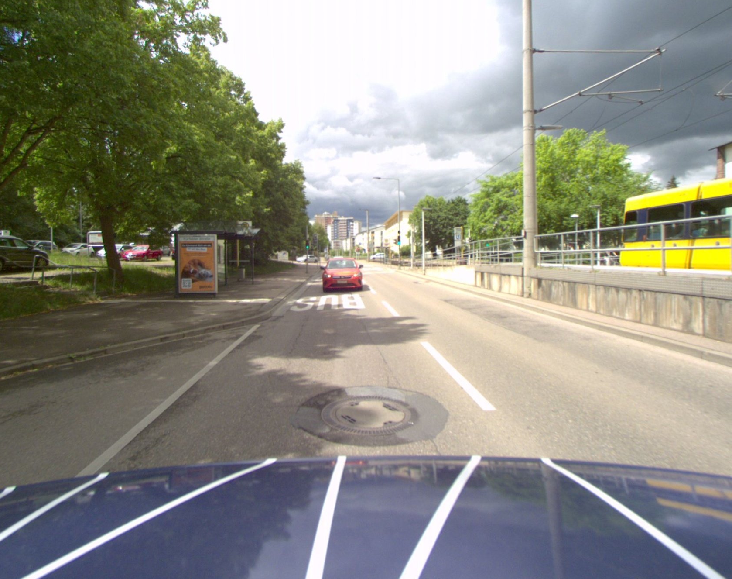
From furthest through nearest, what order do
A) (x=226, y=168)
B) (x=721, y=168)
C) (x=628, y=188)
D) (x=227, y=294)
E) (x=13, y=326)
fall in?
(x=721, y=168) → (x=628, y=188) → (x=227, y=294) → (x=226, y=168) → (x=13, y=326)

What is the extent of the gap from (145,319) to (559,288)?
33.5 feet

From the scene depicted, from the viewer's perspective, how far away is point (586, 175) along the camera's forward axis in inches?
1412

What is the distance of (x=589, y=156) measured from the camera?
34648 mm

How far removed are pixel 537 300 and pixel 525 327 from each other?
2750 mm

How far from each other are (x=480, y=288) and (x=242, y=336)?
31.6ft

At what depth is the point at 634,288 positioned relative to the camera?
7384 millimetres

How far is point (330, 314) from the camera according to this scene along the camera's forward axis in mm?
11381

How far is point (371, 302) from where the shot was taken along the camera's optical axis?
13.5 meters

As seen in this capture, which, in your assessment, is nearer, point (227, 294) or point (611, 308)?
point (611, 308)

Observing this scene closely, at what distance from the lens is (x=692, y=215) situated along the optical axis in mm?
12628

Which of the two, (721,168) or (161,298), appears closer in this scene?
(161,298)

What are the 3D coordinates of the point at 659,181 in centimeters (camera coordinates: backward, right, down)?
(-3056, 2182, -815)

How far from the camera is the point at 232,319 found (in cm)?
989

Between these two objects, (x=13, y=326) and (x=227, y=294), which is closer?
(x=13, y=326)

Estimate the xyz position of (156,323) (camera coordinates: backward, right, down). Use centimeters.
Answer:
(-936, -507, 80)

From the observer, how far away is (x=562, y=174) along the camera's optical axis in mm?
40752

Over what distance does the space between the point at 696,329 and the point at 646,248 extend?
32.0 feet

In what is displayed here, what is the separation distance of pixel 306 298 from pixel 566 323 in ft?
32.2

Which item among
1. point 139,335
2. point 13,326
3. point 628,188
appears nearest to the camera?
point 139,335

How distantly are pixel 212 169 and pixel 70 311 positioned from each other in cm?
648

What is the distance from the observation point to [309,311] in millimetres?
12215

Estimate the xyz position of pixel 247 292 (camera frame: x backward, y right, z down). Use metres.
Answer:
(-16.25, -4.97, 0.11)
